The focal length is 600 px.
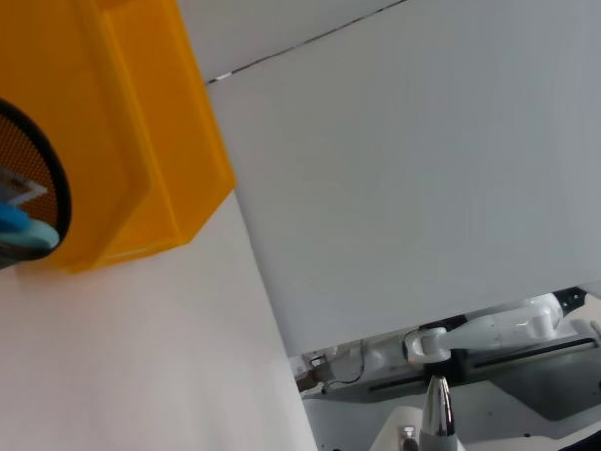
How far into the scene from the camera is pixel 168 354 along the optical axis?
553 millimetres

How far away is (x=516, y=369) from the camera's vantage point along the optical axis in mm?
1877

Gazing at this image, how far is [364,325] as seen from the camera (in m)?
0.806

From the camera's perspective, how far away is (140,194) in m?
0.378

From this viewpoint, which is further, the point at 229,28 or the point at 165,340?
the point at 229,28

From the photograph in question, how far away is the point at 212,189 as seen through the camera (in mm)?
503

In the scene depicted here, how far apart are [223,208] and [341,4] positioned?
0.931ft

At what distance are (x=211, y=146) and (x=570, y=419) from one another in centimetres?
174.8

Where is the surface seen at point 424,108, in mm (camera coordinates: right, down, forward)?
(155, -147, 760)

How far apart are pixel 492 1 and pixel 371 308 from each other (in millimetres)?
407

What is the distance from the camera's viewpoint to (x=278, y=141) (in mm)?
814

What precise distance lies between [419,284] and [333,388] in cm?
134.4

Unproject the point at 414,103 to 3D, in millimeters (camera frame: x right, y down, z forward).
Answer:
(143, -153, 762)

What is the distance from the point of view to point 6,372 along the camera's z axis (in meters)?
0.377

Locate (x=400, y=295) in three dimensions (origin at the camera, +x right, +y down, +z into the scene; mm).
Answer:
(130, 92, 789)

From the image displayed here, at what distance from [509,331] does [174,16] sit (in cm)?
151.5

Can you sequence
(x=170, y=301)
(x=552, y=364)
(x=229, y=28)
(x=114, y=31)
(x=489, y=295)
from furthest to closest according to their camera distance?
(x=552, y=364), (x=489, y=295), (x=229, y=28), (x=170, y=301), (x=114, y=31)

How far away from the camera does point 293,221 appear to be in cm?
81.8

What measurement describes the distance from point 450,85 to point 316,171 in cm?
19.9

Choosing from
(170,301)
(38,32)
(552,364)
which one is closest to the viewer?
(38,32)

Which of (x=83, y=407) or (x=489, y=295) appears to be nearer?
(x=83, y=407)

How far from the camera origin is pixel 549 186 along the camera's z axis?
2.397 ft

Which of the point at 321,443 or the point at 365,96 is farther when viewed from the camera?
the point at 321,443
